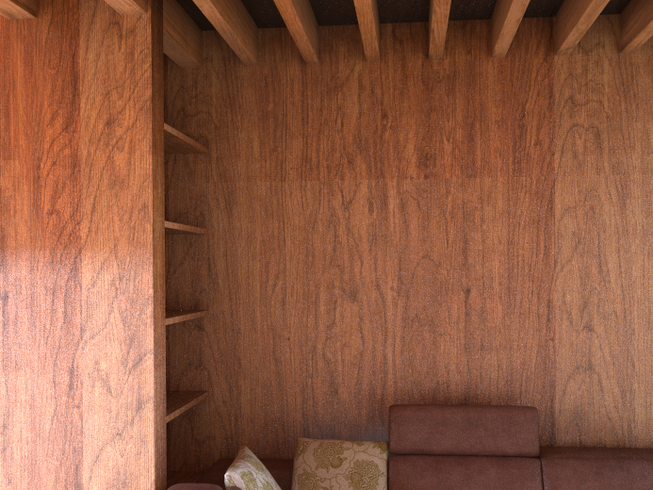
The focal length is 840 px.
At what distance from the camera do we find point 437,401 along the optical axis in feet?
12.4

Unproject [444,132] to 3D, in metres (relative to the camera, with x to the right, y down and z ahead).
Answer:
(0.53, -0.51, 3.81)

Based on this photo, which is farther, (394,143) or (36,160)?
(394,143)

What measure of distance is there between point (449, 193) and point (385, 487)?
4.35ft

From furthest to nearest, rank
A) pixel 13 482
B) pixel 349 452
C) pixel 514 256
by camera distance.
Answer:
pixel 514 256
pixel 349 452
pixel 13 482

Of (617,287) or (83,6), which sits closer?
(83,6)

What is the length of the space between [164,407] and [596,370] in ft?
6.24

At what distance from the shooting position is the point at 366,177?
12.6 ft

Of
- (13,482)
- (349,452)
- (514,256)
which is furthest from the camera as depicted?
(514,256)

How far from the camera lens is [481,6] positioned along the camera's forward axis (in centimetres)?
361

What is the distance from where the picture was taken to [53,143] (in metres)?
3.11

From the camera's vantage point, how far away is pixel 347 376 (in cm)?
382

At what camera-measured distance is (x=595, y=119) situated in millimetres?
3745

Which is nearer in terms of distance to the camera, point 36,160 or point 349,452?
point 36,160

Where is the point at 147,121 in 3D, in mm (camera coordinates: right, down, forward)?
(-659, -455, 3080)

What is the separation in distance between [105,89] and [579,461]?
7.88ft

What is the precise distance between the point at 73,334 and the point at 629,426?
241 cm

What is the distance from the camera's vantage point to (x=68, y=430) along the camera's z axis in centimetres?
308

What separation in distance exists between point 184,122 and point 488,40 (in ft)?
4.73

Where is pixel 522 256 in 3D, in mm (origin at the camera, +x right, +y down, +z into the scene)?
(877, 54, 3758)

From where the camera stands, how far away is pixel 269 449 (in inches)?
151

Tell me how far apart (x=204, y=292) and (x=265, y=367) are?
0.45 m

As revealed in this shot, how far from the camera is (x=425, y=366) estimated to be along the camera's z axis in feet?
12.4
